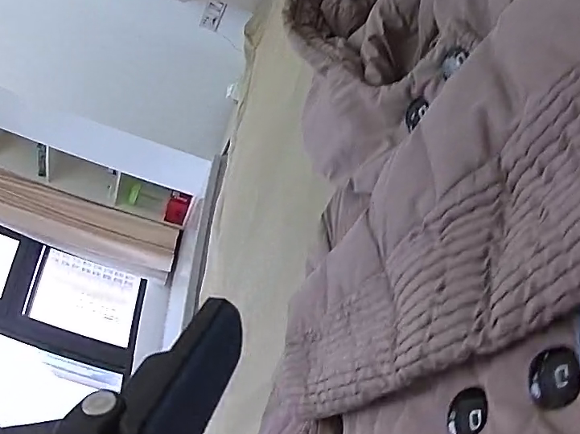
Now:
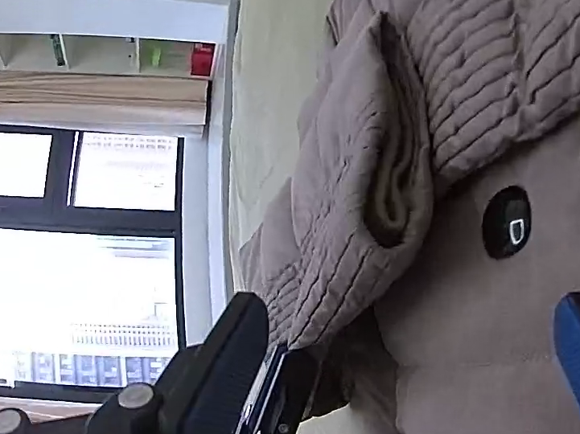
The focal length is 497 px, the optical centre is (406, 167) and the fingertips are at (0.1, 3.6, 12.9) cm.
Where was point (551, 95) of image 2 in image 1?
[508, 323]
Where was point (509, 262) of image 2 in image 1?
out of view
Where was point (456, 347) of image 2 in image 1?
out of view
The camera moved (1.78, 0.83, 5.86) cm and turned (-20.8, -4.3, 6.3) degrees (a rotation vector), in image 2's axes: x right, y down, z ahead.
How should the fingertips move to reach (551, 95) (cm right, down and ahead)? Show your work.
In image 1: (508, 323)
Lens distortion: too large to triangulate
Estimated depth ≈ 13.8 cm
Right of the camera ≈ 4.2 cm
Down from the camera ≈ -2.1 cm
From the fingertips = (right, down, depth) − fingertips = (4.2, -2.1, 13.8) − (0.1, 3.6, 12.9) = (4.1, -5.7, 0.9) cm
Between the fingers? no
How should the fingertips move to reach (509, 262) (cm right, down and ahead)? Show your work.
In image 1: out of view, so can't triangulate
Estimated depth ≈ 17.0 cm
Right of the camera = (x − centre x) × depth ÷ focal length = (509 − 406) × 17.0 ÷ 497 = 3.5 cm
Down from the camera = (y − centre y) × depth ÷ focal length = (262 − 167) × 17.0 ÷ 497 = 3.2 cm
From the fingertips = (right, down, depth) − fingertips = (3.5, 3.2, 17.0) − (0.1, 3.6, 12.9) = (3.4, -0.4, 4.1) cm
Between the fingers? no
